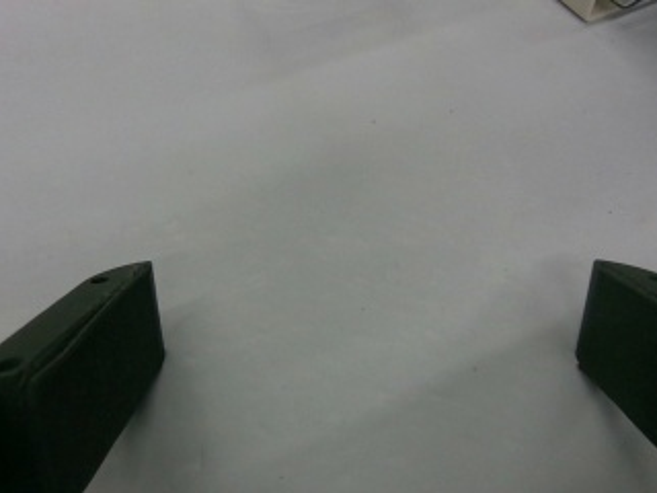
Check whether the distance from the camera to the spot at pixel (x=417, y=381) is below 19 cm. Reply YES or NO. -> YES
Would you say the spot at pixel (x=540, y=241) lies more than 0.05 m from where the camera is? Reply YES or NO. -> YES
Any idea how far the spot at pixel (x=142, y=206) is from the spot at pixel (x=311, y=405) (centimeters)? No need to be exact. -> 7 cm
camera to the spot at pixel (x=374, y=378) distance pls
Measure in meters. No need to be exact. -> 0.10 m
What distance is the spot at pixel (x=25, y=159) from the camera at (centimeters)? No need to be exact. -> 12 cm
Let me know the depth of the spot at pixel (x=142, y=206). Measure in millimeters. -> 116 mm
